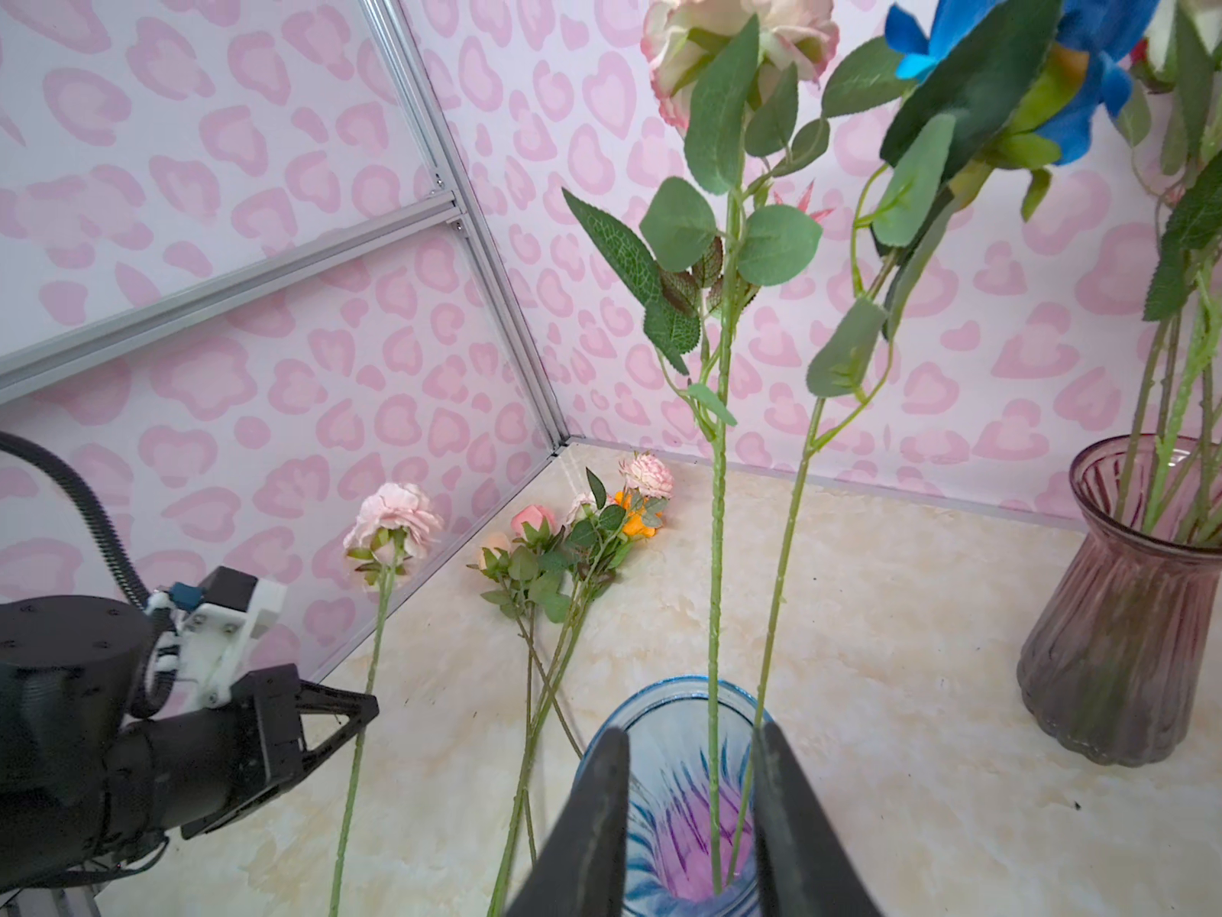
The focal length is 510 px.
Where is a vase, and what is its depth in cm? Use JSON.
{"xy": [1116, 641], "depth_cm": 32.7}
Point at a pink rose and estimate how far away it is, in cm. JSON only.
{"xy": [800, 33], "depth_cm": 18.6}
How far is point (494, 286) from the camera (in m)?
0.815
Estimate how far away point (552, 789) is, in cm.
45.6
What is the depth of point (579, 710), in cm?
51.0
